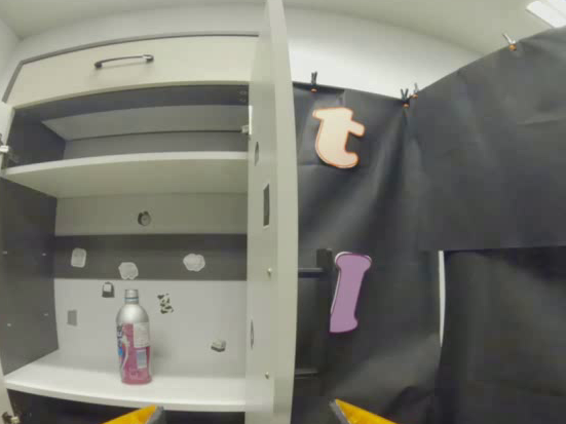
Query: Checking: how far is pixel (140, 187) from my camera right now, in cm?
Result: 68.1 centimetres.
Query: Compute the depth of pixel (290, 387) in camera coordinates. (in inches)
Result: Its depth is about 8.8 inches.
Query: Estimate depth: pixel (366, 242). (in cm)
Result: Approximately 106.5 centimetres.
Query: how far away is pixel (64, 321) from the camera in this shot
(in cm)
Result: Roughly 62.2 centimetres.
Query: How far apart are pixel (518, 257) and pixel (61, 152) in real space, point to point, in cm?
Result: Around 122.4 centimetres, point to point.
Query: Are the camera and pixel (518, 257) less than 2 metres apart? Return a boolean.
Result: True
